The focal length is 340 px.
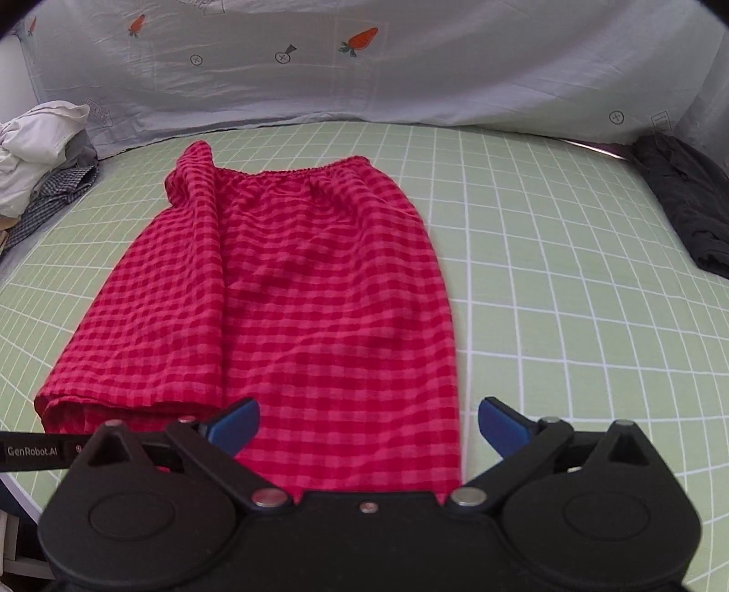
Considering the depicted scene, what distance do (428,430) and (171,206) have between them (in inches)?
16.17

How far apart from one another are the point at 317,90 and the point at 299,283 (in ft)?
1.378

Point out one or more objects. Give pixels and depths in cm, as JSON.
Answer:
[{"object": "green grid mat", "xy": [547, 273], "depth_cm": 27.3}]

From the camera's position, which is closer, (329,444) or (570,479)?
(570,479)

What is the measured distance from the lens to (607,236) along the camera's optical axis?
1.008 feet

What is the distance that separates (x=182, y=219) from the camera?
1.012 ft

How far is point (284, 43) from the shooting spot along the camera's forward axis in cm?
40.6

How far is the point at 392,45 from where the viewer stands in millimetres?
388

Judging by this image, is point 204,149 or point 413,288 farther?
point 204,149

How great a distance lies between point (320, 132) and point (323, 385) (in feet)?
1.429

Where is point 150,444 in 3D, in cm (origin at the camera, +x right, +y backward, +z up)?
(-6.0, -7.2, -3.5)

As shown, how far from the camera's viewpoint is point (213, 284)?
0.792ft

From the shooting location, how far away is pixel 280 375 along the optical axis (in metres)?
0.213

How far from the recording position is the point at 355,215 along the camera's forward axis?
298 mm

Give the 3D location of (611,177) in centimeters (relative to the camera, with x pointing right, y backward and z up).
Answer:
(37.0, -39.5, 21.3)

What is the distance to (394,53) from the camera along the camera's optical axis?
0.401m

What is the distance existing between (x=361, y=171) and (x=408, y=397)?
0.242 meters
